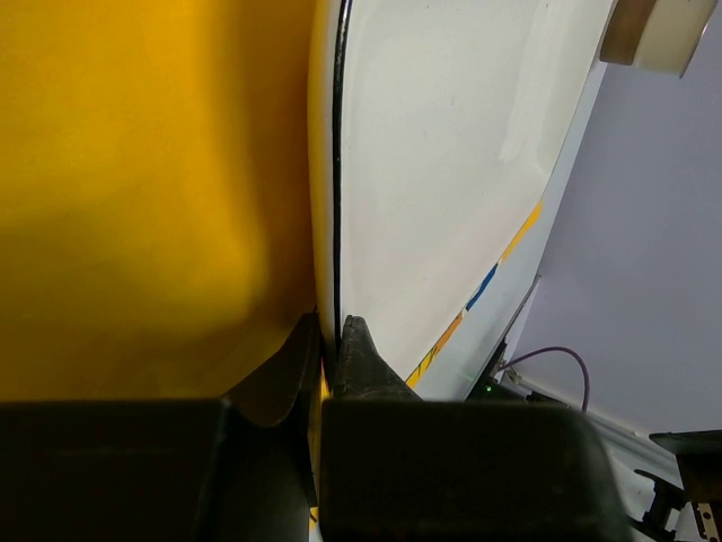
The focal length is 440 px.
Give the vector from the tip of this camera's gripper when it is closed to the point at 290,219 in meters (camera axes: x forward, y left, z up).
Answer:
(-0.025, 0.012, 0.032)

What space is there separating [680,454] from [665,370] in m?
0.439

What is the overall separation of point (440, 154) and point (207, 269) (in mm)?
128

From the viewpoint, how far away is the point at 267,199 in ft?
0.371

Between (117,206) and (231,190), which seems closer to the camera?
(117,206)

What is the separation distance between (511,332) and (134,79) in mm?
793

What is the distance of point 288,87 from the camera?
10.4 centimetres

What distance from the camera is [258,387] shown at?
0.277ft

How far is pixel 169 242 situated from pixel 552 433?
0.083 metres

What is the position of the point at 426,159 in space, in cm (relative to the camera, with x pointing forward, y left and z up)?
(18.5, -3.1, 4.8)

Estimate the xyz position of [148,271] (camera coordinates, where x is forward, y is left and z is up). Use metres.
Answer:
(0.091, 0.042, 0.001)

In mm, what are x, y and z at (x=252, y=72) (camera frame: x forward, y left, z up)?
(93, 21, 43)

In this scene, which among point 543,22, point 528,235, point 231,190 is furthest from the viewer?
point 528,235

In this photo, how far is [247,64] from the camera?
0.091m

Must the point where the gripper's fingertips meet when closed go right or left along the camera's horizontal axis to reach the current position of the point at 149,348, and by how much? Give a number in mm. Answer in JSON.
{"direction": "left", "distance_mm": 40}

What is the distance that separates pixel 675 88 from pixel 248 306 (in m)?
0.681

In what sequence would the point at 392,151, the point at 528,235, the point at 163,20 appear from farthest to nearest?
the point at 528,235
the point at 392,151
the point at 163,20

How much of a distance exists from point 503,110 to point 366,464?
0.252 meters

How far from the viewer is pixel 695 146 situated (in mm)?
592

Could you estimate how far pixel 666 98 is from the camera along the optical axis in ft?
1.904

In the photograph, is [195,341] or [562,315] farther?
[562,315]

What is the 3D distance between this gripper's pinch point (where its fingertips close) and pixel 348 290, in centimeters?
2.1

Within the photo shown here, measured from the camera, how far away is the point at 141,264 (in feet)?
0.293

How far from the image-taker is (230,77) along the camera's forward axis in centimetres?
8.9

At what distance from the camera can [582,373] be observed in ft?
2.945

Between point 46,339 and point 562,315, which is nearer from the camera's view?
point 46,339

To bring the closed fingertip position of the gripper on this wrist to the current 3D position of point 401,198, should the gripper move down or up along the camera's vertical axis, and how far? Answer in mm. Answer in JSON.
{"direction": "up", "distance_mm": 48}
